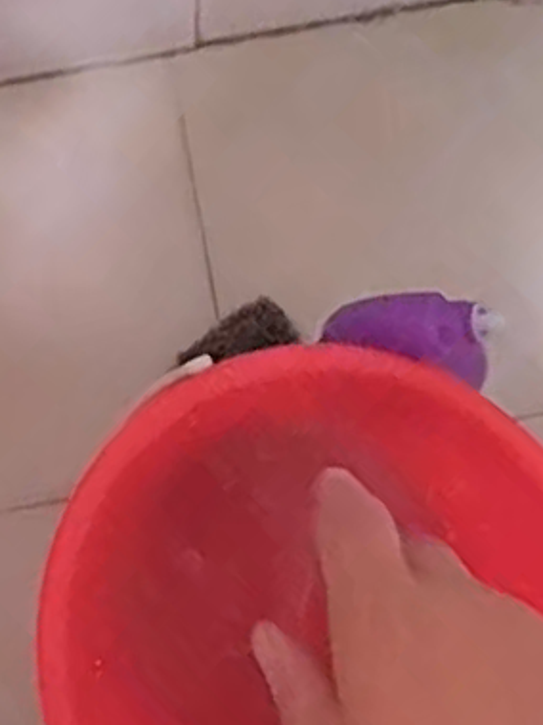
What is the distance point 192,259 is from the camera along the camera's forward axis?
0.790m

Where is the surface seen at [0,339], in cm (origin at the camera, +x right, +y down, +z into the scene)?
(-20.0, -1.6, 78.5)

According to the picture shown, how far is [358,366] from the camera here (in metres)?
0.520

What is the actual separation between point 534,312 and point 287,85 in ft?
0.776

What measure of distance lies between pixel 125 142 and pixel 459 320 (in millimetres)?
351

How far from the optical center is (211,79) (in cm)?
77.0

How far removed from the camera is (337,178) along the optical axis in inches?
30.84

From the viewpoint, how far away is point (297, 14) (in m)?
0.760

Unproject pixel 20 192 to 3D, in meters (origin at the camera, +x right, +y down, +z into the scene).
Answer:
(-0.186, -0.126, 0.776)

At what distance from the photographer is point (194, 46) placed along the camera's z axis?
762mm

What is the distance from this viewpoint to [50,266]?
78.5 centimetres

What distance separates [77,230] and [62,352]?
0.091 metres

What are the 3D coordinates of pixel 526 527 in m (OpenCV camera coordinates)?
(0.113, 0.072, 0.513)

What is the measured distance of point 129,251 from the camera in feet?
2.585

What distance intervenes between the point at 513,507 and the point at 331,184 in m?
0.339

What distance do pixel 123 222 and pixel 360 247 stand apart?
175 millimetres

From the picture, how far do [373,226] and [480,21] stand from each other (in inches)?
6.48

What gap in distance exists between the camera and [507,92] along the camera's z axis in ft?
2.512
